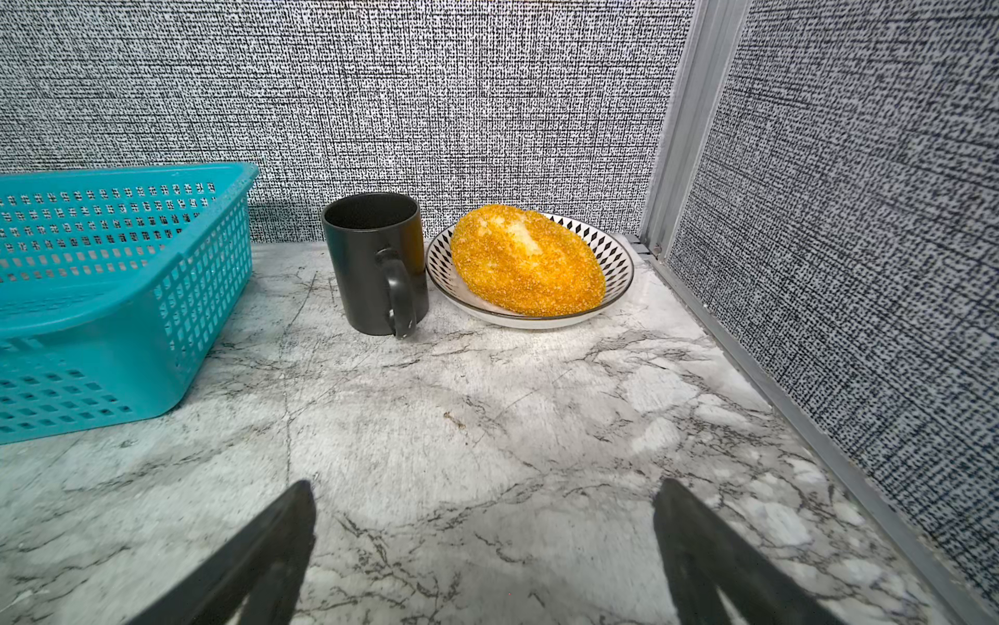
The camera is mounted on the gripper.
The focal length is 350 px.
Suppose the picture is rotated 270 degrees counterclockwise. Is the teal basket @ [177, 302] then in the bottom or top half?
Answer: Top
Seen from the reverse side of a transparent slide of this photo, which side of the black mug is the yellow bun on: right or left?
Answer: Left
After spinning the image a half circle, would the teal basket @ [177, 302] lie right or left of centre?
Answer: Right
